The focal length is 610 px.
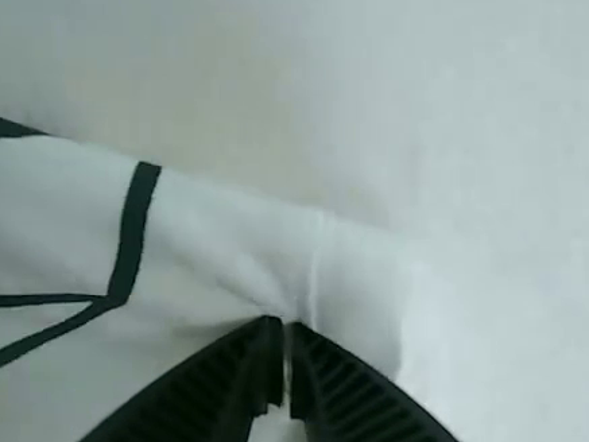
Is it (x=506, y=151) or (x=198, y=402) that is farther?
(x=506, y=151)

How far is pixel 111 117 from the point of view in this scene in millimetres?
126

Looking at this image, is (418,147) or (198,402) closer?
(198,402)

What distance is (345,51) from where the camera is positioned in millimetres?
122

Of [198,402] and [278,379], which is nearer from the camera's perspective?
[198,402]

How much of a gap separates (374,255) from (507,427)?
0.054 metres

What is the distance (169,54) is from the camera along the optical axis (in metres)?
0.123

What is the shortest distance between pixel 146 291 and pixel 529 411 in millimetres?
92

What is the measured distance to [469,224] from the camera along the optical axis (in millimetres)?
129

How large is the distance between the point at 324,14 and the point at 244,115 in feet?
0.082

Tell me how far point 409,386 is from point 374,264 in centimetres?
3.0

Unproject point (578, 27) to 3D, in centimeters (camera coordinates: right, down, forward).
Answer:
(5.6, -3.8, 12.0)

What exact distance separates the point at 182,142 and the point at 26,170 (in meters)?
0.031

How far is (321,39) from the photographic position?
12.2 centimetres

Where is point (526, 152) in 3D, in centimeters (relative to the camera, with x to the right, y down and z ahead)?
(4.8, -1.4, 12.6)

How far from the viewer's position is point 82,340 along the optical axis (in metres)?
0.135

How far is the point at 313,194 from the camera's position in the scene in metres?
0.129

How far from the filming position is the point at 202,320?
13.3 cm

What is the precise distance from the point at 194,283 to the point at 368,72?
0.188 ft

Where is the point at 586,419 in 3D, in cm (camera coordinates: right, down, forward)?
(6.9, 4.7, 13.9)

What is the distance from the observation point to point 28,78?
125 millimetres
